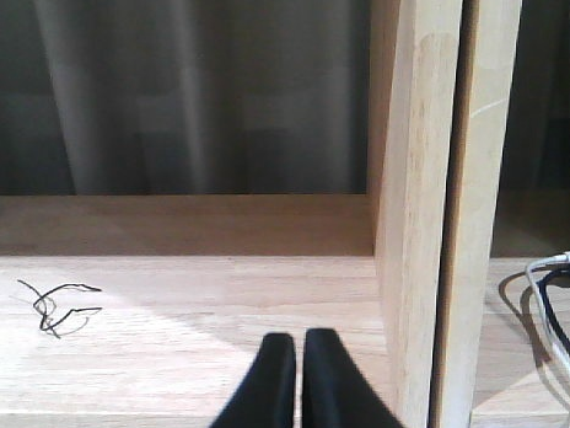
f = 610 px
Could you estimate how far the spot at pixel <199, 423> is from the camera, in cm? 33.4 cm
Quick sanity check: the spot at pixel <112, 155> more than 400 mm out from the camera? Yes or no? yes
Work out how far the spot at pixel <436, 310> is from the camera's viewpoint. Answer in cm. 30.7 cm
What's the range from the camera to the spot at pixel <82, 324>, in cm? 41.1 cm
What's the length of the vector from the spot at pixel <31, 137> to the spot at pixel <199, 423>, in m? 0.458 m
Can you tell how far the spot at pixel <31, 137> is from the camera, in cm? 67.6 cm
